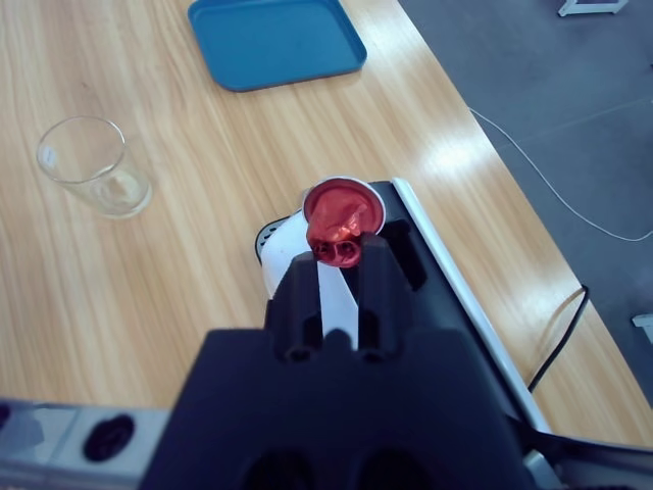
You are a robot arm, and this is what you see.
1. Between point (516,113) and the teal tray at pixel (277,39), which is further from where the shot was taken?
point (516,113)
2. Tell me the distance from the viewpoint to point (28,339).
28.3 centimetres
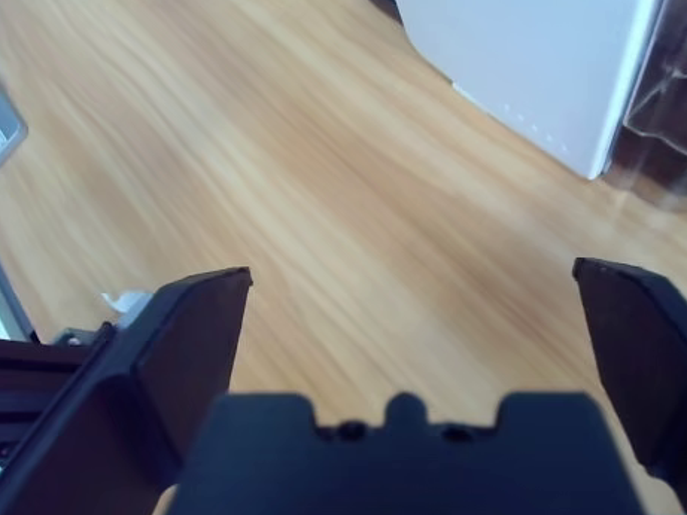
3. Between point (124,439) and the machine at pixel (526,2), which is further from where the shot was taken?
the machine at pixel (526,2)
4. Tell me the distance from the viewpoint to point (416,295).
29.1 centimetres
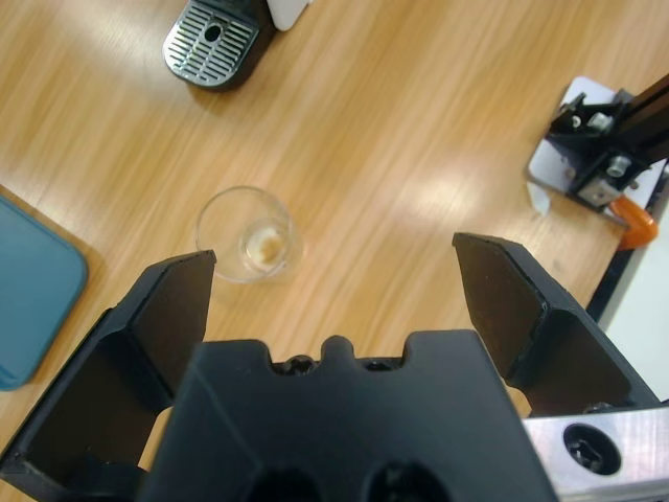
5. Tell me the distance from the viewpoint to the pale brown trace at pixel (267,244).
30.8 centimetres
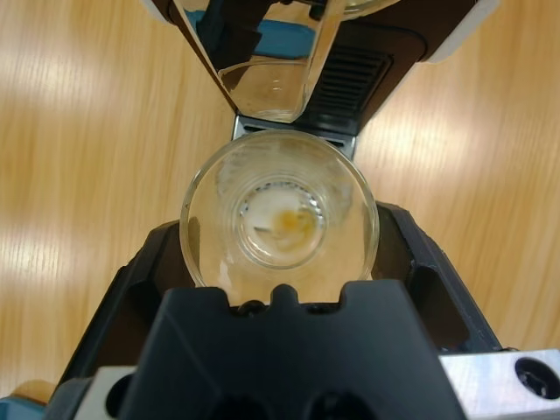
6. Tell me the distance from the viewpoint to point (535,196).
19.4 centimetres
